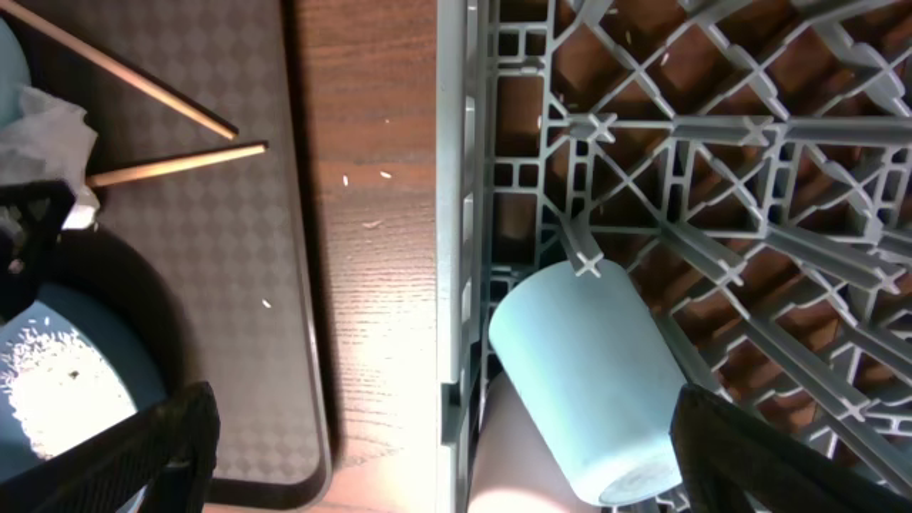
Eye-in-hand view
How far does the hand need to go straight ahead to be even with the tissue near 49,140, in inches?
8.3 in
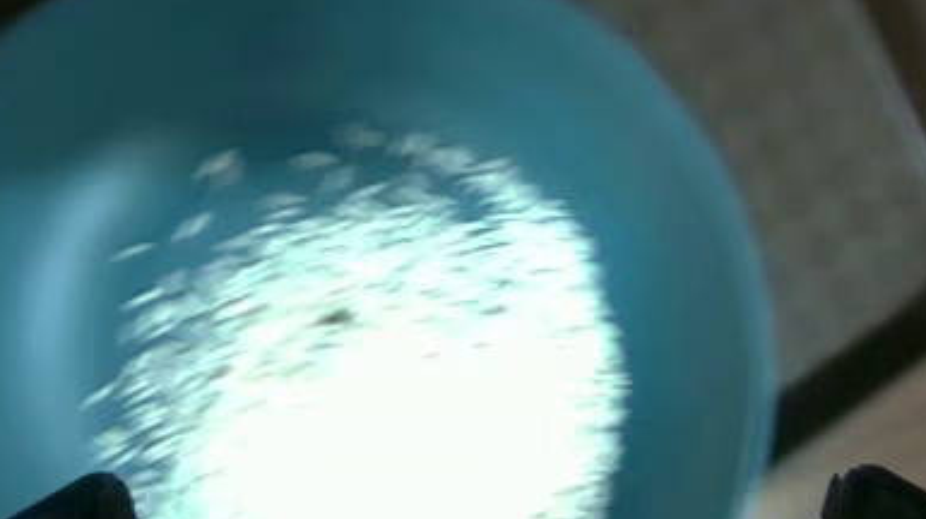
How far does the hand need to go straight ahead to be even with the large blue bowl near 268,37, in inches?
4.8 in
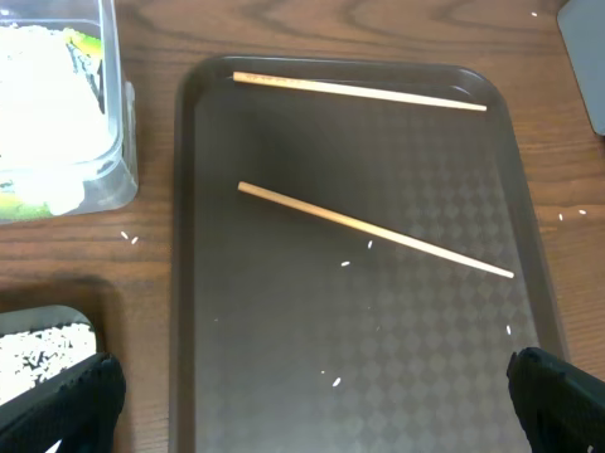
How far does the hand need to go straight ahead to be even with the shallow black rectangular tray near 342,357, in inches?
6.3 in
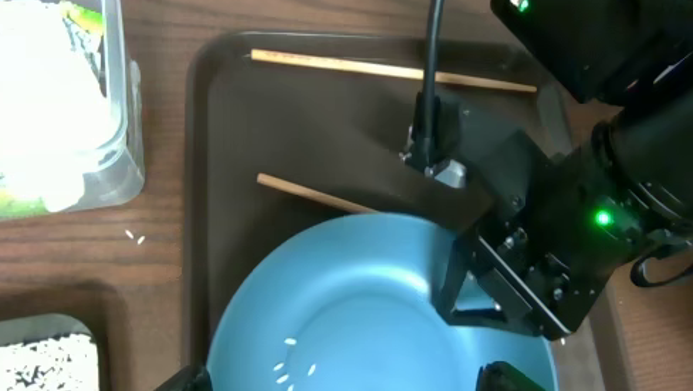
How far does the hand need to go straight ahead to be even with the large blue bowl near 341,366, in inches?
6.2 in
